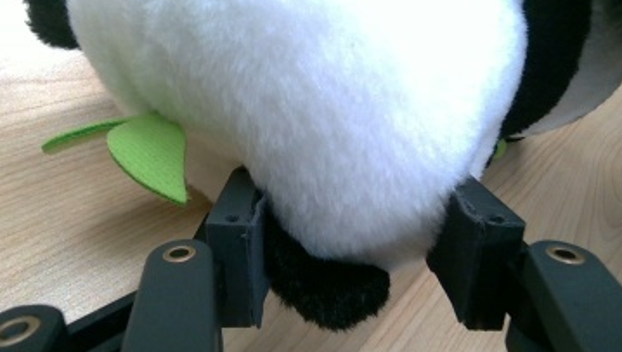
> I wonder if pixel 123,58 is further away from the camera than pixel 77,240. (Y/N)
N
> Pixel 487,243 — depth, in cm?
6.7 cm
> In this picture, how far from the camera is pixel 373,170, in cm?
7.5 cm
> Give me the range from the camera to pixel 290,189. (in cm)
7.9 cm
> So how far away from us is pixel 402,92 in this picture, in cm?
7.4 cm
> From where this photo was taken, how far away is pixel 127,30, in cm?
8.5 cm
